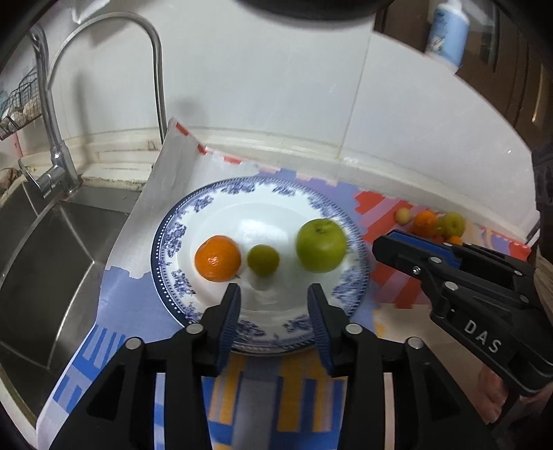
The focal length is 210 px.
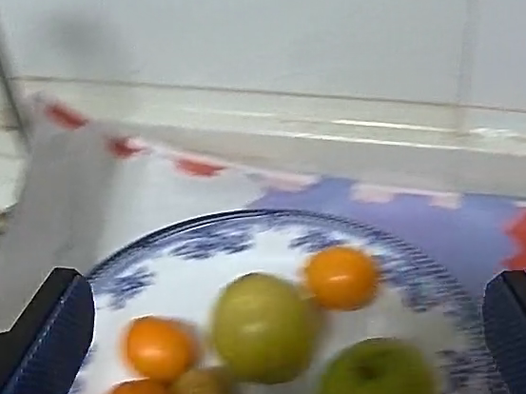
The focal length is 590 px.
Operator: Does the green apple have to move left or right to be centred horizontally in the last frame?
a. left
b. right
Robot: a.
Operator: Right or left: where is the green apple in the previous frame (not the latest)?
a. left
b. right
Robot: b.
